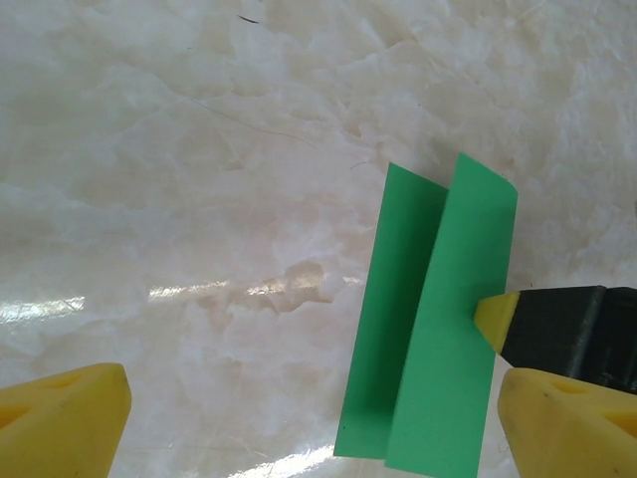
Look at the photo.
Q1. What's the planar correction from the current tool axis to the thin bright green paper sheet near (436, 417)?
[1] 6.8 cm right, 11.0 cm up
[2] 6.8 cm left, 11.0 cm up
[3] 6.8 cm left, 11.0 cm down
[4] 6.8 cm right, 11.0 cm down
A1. [4]

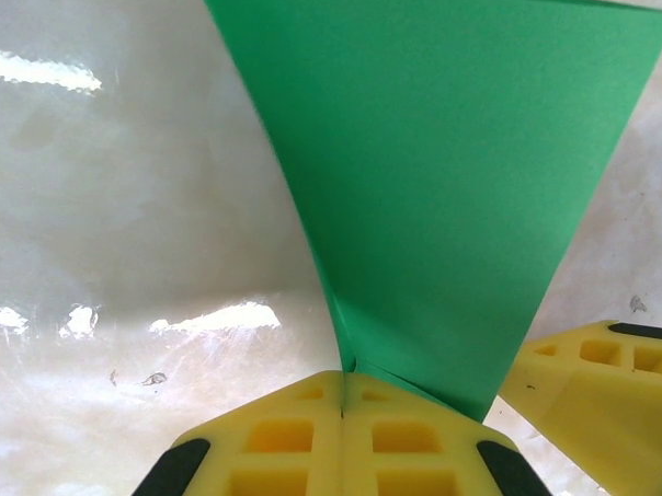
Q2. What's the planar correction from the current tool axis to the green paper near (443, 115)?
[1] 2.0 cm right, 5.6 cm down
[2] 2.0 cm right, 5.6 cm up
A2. [2]

